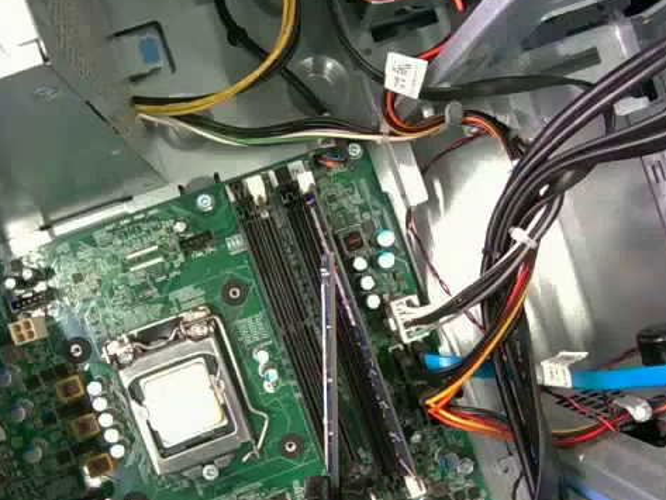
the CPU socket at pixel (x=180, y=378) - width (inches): 2.0
